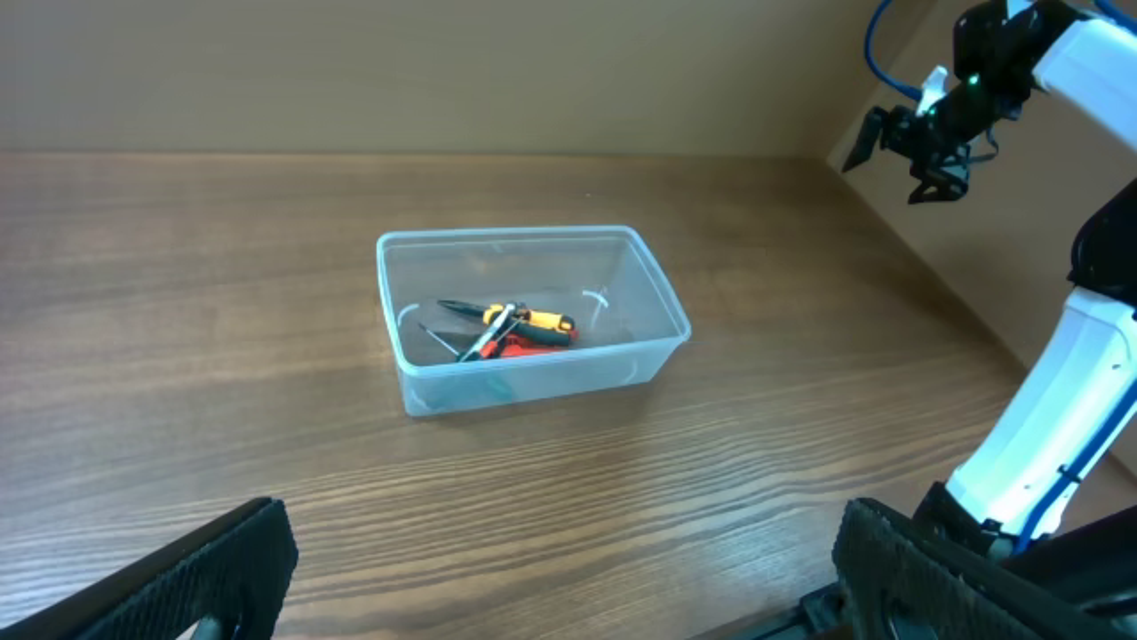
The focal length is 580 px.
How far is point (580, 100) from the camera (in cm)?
89.2
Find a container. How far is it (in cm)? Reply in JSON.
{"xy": [581, 272], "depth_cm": 74.2}
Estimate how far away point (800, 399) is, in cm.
73.3
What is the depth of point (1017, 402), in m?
0.451
